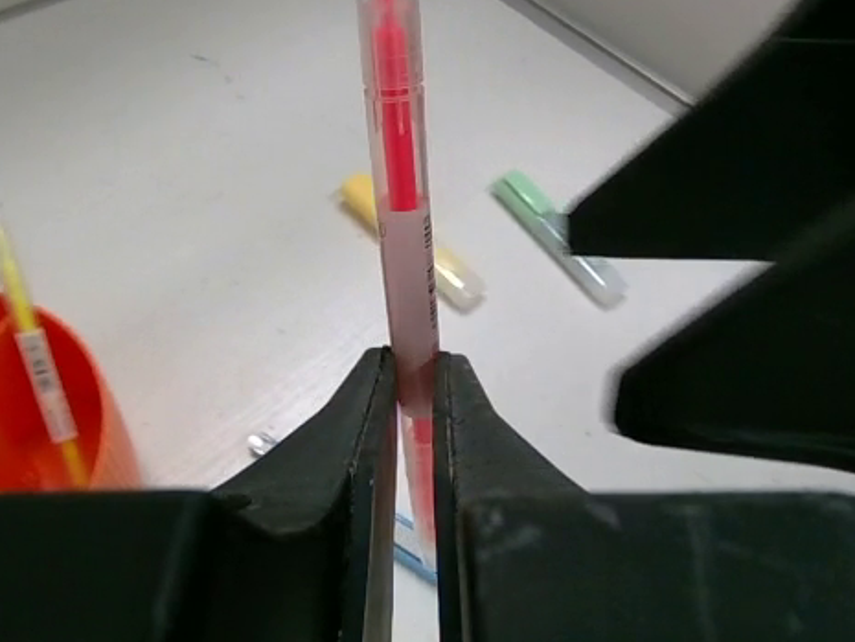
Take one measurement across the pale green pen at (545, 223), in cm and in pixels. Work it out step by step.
Actual span ≈ 11.9 cm
Edges: (502, 177), (620, 303)
Span in the image = √((620 − 502)² + (303 − 177)²) = 173 px
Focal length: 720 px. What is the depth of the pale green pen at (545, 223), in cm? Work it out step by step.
Depth = focal length × actual span / span in the image = 720 × 11.9 / 173 = 49.5 cm
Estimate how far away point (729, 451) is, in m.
0.102
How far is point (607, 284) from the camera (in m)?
0.468
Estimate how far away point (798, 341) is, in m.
0.095
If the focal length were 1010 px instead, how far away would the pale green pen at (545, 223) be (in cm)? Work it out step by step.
Depth = focal length × actual span / span in the image = 1010 × 11.9 / 173 = 69.5 cm
